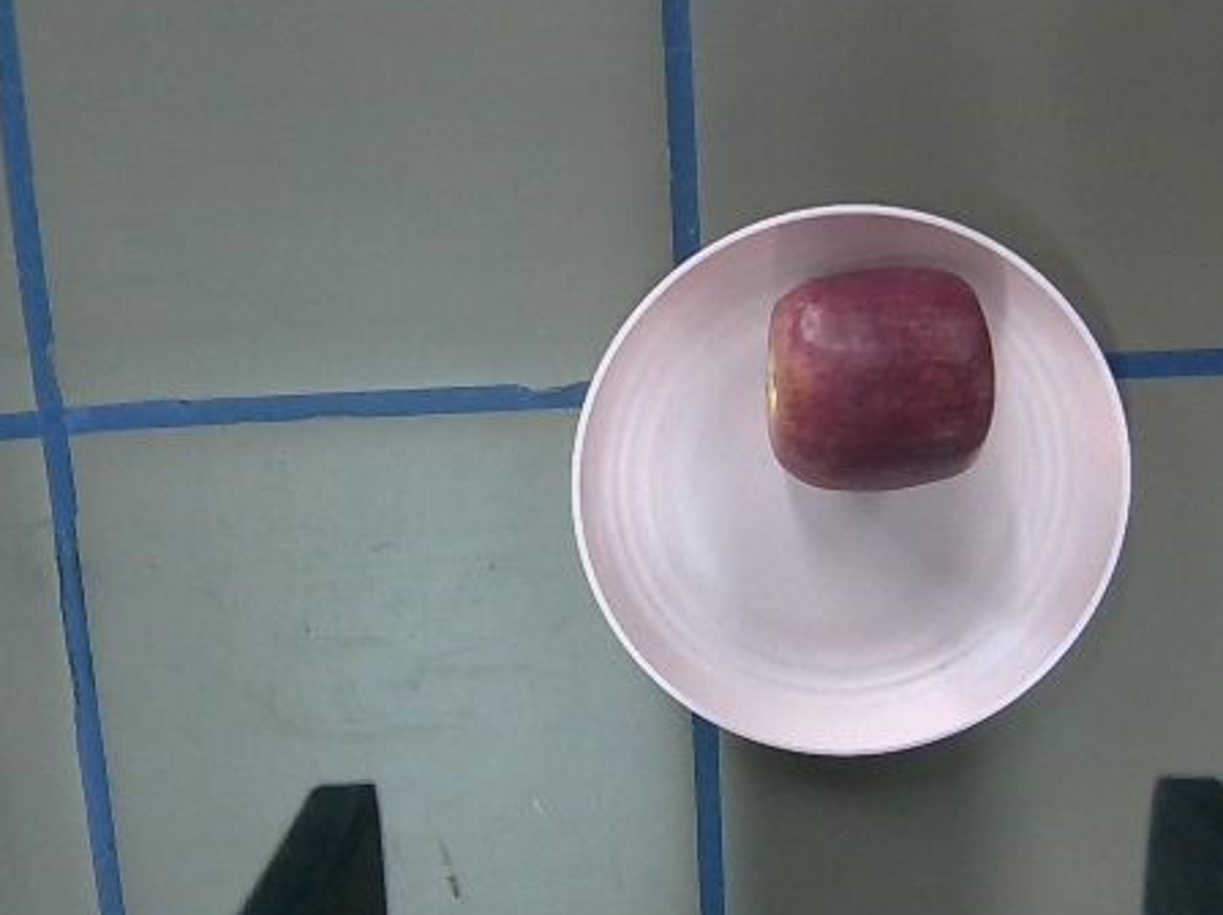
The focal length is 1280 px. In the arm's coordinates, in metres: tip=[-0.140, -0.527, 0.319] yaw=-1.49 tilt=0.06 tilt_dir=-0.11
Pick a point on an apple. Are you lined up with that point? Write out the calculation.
Apple: at (881, 355)
Where the gripper would land: (712, 491)
Offset right in the image ≈ 0.050 m
Offset up in the image ≈ 0.051 m
Image right, in the arm's axes = (cos(yaw), sin(yaw)) = (cos(-1.49), sin(-1.49)) = (0.081, -0.997)
Image up, in the arm's axes = (-sin(yaw), cos(yaw)) = (0.997, 0.081)
Move = offset right · image right + offset up · image up = 0.050 · (0.081, -0.997) + 0.051 · (0.997, 0.081) = (0.055, -0.046) m
Target = tip + move = (-0.140, -0.527) + (0.055, -0.046) = (-0.085, -0.573) m
Distance to move = √(0.055² + (-0.046)²) = 0.072 m
Lined up (within 0.02 m)? 0.072 ≥ 0.02, so no
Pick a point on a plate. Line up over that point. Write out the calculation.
Plate: at (815, 619)
Where the gripper would land: (712, 491)
Offset right in the image ≈ 0.038 m
Offset up in the image ≈ -0.049 m
Image right, in the arm's axes = (cos(yaw), sin(yaw)) = (cos(-1.49), sin(-1.49)) = (0.081, -0.997)
Image up, in the arm's axes = (-sin(yaw), cos(yaw)) = (0.997, 0.081)
Move = offset right · image right + offset up · image up = 0.038 · (0.081, -0.997) + (-0.049) · (0.997, 0.081) = (-0.046, -0.042) m
Target = tip + move = (-0.140, -0.527) + (-0.046, -0.042) = (-0.186, -0.569) m
Distance to move = √((-0.046)² + (-0.042)²) = 0.062 m
Lined up already (within 0.02 m)? 0.062 ≥ 0.02, so no
